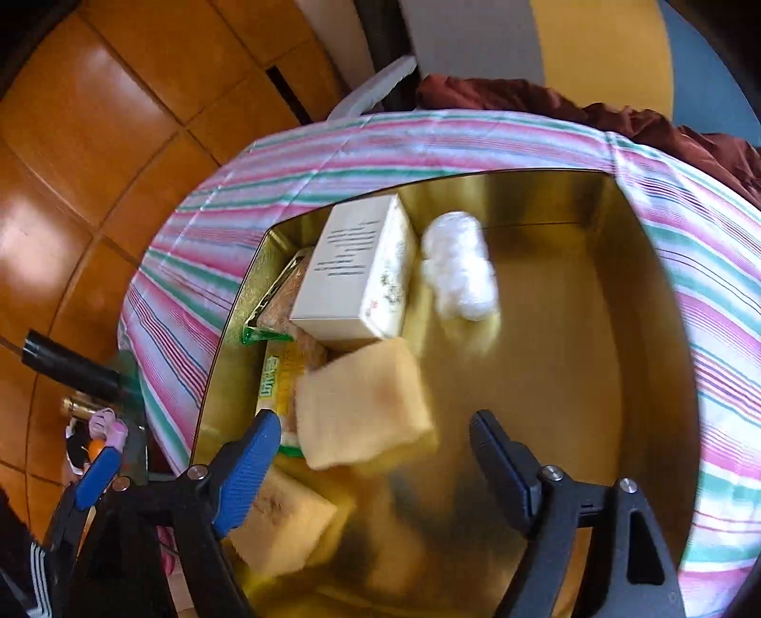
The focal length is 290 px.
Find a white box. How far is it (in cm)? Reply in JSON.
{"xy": [347, 281], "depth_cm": 16.2}
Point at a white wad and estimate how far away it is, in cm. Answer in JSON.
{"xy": [459, 274], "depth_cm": 15.5}
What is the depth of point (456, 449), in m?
0.150
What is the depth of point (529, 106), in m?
0.286
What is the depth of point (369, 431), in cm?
13.5
